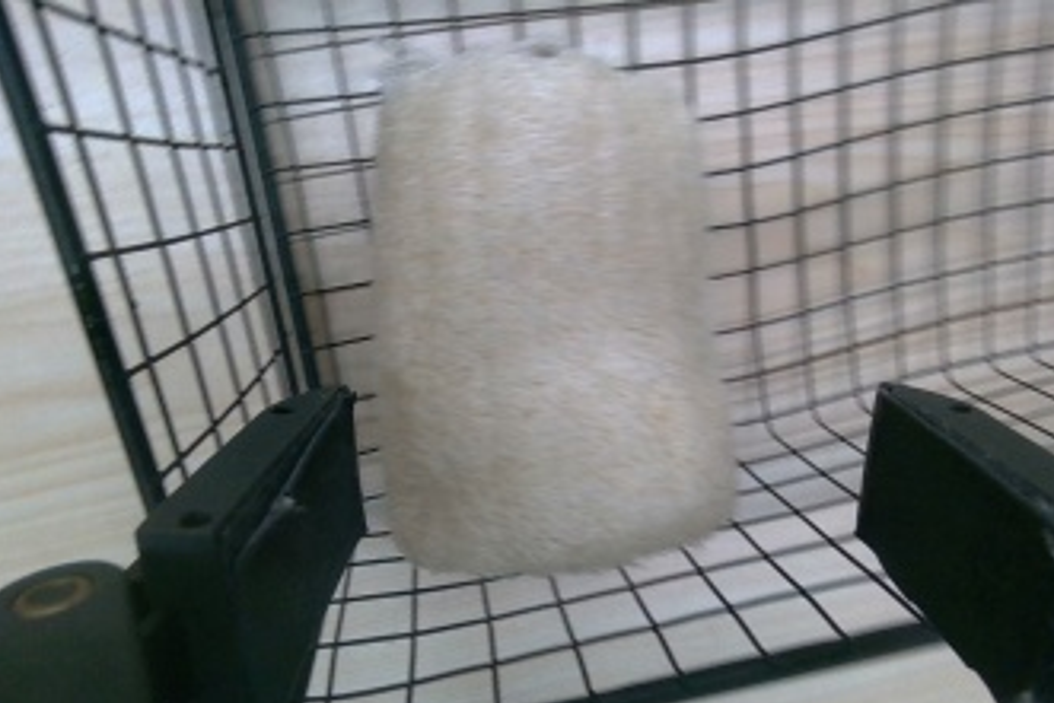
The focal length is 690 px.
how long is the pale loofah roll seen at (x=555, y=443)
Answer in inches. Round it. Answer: about 3 inches
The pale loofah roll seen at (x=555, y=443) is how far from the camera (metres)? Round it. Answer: about 0.10 metres
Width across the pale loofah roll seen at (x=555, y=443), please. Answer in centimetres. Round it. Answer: about 5 centimetres
